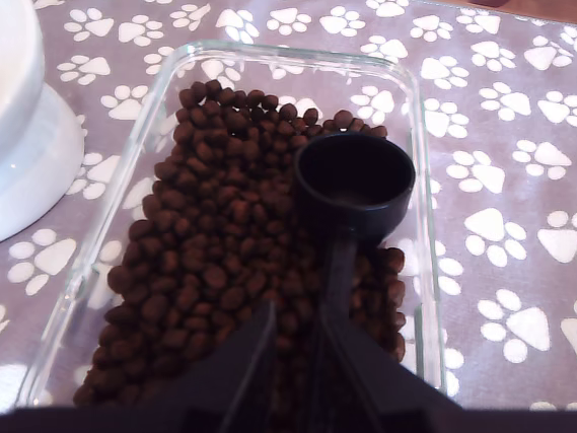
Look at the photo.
The cat food at column 213, row 247 sits 17.6cm from the camera.
The additional distance from the camera to the black spoon at column 354, row 182, beyond the surface at column 340, row 234, is 2.8cm.
Relative to the camera, the surface at column 302, row 44 sits at a depth of 31.8cm.
Measured from the camera, the surface at column 341, row 415 is 10.1cm away.
The scene depth at the surface at column 15, row 12 is 20.1cm.
The actual distance between the black spoon at column 354, row 182 and the cat food at column 213, row 247 is close to 6.3cm.
Checking the surface at column 46, row 273 against the surface at column 121, row 139, the farther from the camera turns out to be the surface at column 121, row 139.
The scene depth at the surface at column 164, row 231 is 17.2cm.
